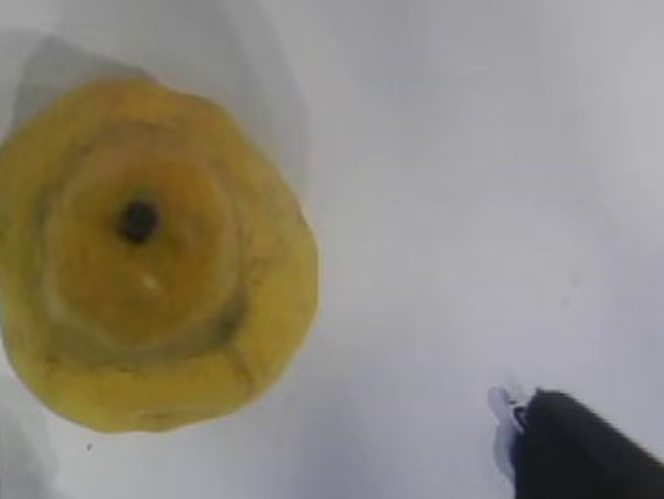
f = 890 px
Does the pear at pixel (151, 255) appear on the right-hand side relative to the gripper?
nope

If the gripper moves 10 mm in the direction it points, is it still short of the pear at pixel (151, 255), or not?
yep

